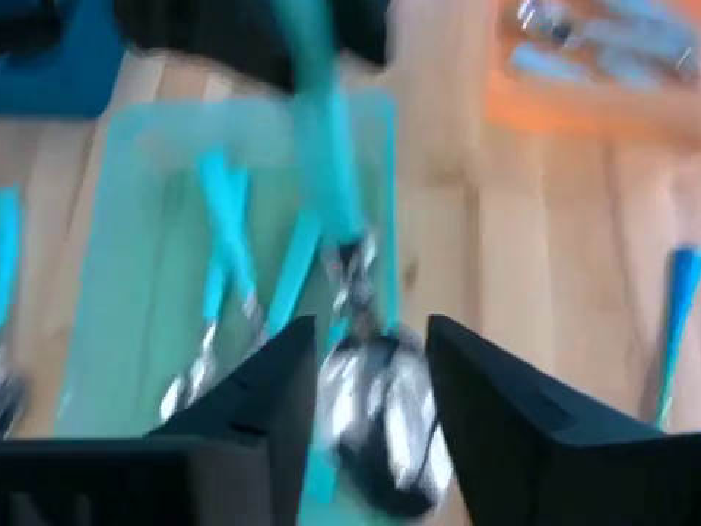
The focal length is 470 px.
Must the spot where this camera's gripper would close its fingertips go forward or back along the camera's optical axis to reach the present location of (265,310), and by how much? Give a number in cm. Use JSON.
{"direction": "forward", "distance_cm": 21.3}

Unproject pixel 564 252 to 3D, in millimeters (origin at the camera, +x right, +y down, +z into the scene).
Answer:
(145, -7, 325)

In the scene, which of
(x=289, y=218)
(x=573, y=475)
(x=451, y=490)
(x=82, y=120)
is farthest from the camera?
(x=82, y=120)

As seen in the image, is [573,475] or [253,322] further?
[253,322]

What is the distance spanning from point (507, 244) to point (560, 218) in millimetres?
42

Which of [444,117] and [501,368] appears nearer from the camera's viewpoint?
[501,368]

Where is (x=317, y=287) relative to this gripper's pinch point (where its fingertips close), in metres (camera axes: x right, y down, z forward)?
(-0.030, -0.002, 0.218)

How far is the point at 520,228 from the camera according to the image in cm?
33.3

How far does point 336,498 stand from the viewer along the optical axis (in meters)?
0.28

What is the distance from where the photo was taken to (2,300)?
0.33m

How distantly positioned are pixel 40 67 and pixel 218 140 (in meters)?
0.14

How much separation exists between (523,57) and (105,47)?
330mm

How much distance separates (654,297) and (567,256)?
2.33 inches

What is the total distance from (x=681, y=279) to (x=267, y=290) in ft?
0.89

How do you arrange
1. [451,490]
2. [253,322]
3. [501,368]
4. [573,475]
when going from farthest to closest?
1. [253,322]
2. [451,490]
3. [501,368]
4. [573,475]

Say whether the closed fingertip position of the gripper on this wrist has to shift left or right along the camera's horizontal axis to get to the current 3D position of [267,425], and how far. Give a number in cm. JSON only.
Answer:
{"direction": "left", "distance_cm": 1.8}

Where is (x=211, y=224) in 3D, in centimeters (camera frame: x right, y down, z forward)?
(-10.3, -2.9, 34.8)

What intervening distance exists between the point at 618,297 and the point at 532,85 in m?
0.15

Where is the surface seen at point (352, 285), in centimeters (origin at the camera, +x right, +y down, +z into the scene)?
(0.1, 1.5, 32.4)

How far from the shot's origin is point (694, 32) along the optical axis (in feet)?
1.19

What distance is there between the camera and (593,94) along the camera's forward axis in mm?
300

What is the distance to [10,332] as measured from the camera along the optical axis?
0.33 meters

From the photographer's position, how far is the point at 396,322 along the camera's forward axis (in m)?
0.32

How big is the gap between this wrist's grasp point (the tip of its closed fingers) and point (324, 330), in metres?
0.21

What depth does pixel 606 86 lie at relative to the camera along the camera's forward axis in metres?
0.29

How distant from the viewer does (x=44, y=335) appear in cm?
33.1

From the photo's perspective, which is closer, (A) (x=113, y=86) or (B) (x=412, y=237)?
(B) (x=412, y=237)
